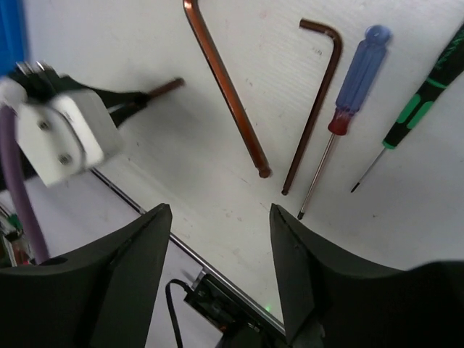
Prompt: Sweeping upward from the bottom border of the picture, would the blue-handled screwdriver at column 371, row 51 be reached after the long hex key at column 245, row 126?
Response: yes

Prompt: Tap the blue-handled screwdriver at column 371, row 51 on its left side, camera view. Does the blue-handled screwdriver at column 371, row 51 end up farther or closer, relative to the long hex key at column 245, row 126?
Response: farther

Prompt: Would shifting the gripper to the right, as the camera sees it, shrink its sideways misalignment with the stubby green-handled screwdriver at column 448, row 68?
Response: yes

Prompt: If a sheet were pulled sideways across the picture so it covered the long hex key at column 245, row 126 before the blue-handled screwdriver at column 371, row 51, which side would it come from, right or left?
Response: left

Prompt: If both were the same real size, which would look bigger in the photo: the long hex key at column 245, row 126 or the stubby green-handled screwdriver at column 448, row 68?
Response: the stubby green-handled screwdriver

Prompt: Someone who gets it wrong says the stubby green-handled screwdriver at column 448, row 68 is on which side of the gripper in the camera view, left or right?
Response: left

